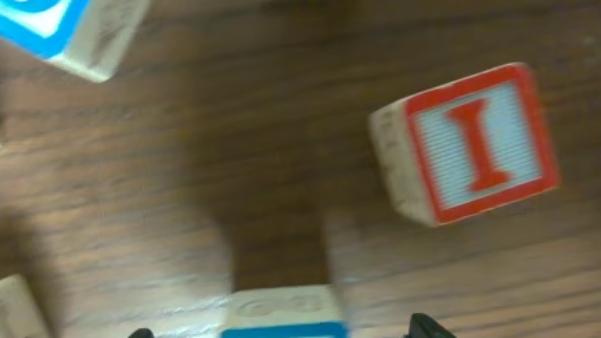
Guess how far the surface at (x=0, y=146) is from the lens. 12.6cm
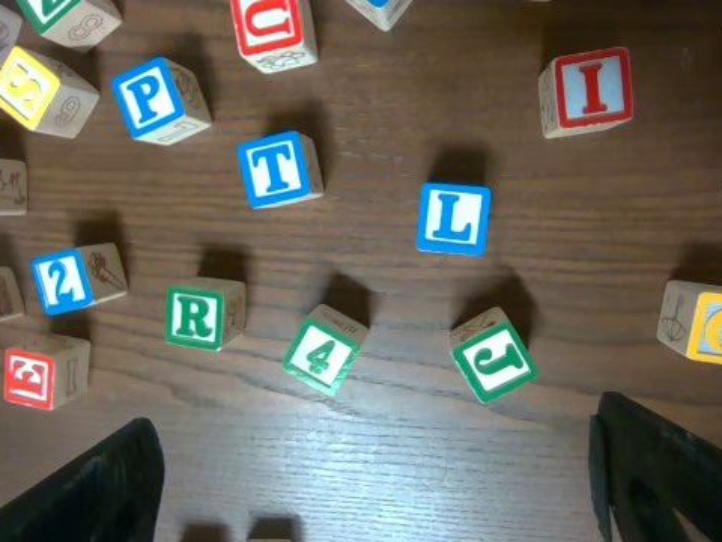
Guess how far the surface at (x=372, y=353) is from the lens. 26.1cm
